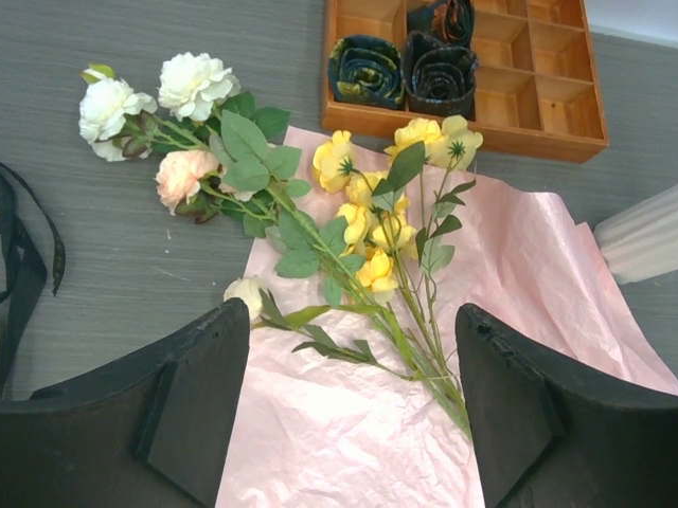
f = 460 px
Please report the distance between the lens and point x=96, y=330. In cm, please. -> 42.2
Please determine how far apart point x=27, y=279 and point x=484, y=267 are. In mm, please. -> 450
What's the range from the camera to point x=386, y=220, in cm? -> 46.5
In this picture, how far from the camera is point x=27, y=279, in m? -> 0.416
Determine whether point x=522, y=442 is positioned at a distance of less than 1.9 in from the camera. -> no
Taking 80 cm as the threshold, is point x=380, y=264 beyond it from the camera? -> no
